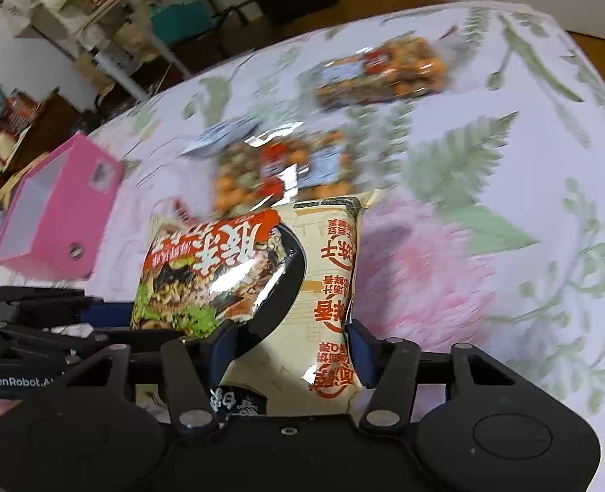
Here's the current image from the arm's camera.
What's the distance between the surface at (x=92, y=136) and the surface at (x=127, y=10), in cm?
79.8

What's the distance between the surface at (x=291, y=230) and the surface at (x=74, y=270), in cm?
39.1

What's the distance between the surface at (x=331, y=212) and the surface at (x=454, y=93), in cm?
21.3

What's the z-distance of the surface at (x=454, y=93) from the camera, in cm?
25.5

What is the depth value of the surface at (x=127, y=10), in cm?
89.8

